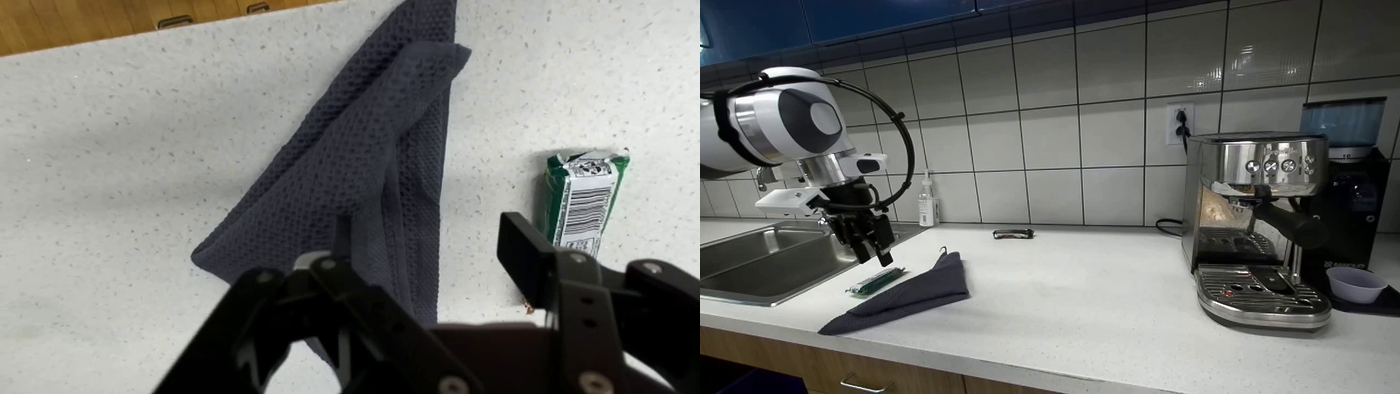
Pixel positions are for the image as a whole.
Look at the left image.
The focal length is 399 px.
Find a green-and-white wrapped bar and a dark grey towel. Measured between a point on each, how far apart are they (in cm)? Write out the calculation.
Green-and-white wrapped bar: at (586, 203), depth: about 24.6 cm
Dark grey towel: at (350, 153), depth: about 21.7 cm
Difference across the image: about 14.8 cm
Depth difference = 24.6 - 21.7 = 2.9 cm
Straight-line distance = sqrt(difference across the image^2 + depth difference^2) = sqrt(14.8^2 + 2.9^2) = 15.1 cm
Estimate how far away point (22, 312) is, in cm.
33.7
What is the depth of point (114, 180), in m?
0.28
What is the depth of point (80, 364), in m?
0.37
